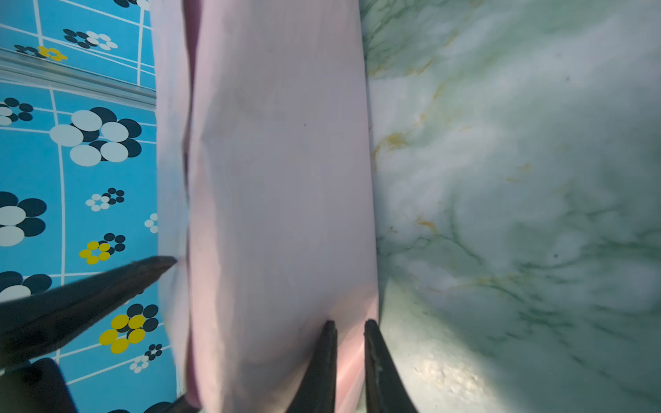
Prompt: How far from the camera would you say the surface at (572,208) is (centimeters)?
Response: About 7.2 centimeters

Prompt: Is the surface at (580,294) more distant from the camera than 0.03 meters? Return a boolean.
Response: True

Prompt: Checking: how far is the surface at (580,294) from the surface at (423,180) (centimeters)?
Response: About 6.2 centimeters

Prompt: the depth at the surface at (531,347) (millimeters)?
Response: About 78 millimeters

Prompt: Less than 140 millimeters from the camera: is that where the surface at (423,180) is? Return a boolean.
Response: True

